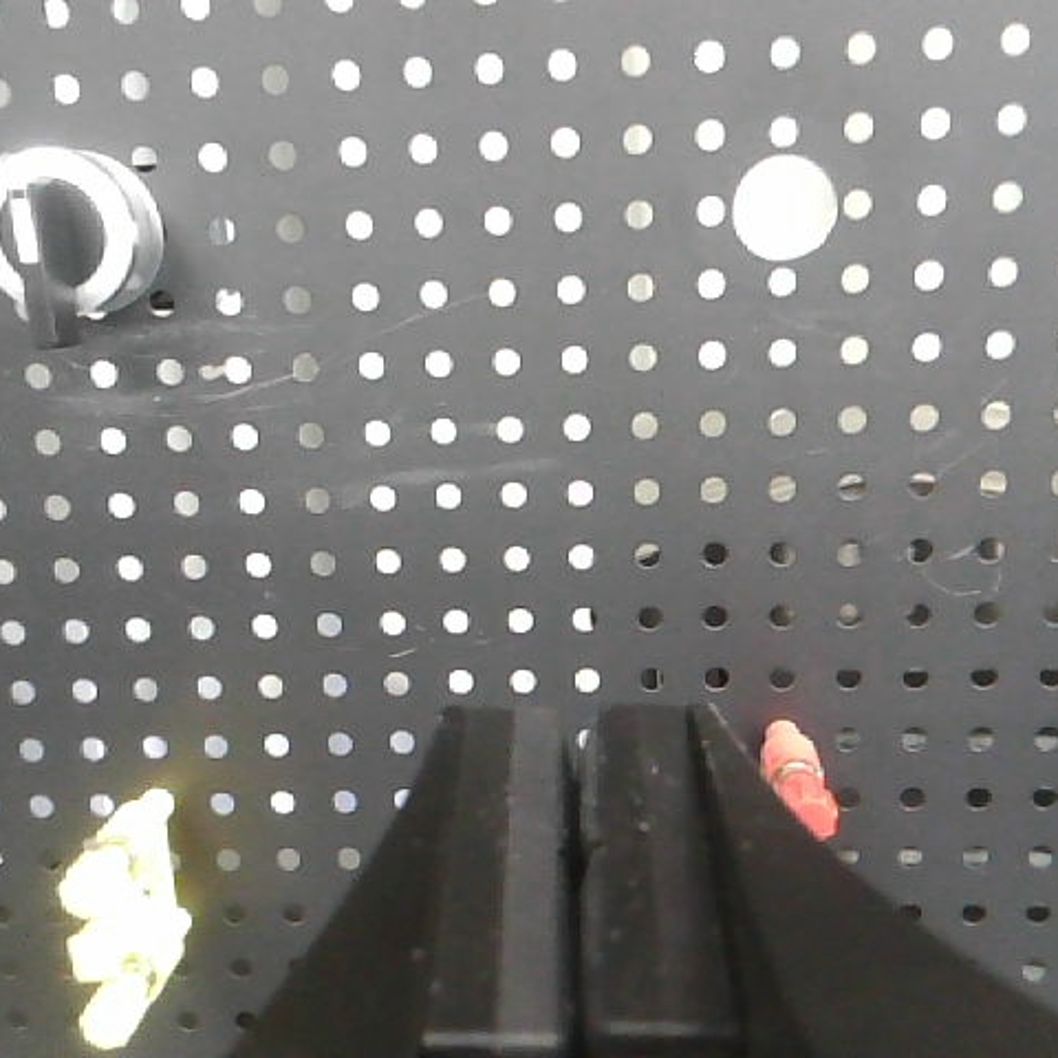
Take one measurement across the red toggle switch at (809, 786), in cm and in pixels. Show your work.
Physical size ≈ 2.7 cm
Edges: (766, 733), (839, 822)
Size in the image = √((839 - 766)² + (822 - 733)²) = 115 px
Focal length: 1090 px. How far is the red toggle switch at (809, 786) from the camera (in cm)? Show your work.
Depth = focal length × physical size / size in the image = 1090 × 2.7 / 115 = 25.6 cm
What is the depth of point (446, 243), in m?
0.26
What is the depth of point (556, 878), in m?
0.08
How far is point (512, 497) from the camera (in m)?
0.27
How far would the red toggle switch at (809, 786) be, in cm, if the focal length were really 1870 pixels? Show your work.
Depth = focal length × physical size / size in the image = 1870 × 2.7 / 115 = 43.9 cm
